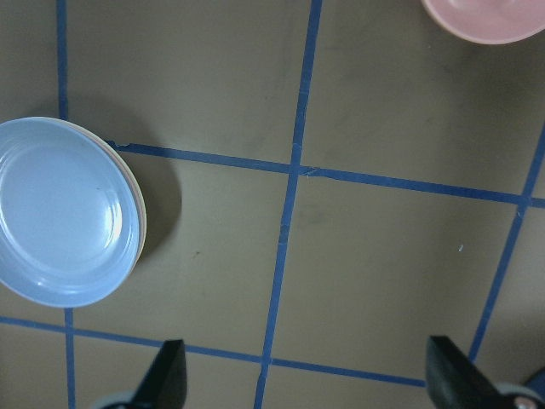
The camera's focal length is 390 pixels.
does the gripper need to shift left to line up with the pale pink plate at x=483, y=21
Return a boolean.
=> False
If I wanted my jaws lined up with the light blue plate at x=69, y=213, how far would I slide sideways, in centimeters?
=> Left: 24.1cm
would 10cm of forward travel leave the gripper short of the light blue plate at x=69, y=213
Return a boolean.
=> True
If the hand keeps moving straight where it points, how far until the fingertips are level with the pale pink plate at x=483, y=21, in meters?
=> 0.201m
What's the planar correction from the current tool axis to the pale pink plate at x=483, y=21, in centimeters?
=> Right: 17.0cm; up: 20.1cm
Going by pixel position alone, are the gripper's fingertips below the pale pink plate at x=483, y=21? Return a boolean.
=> True
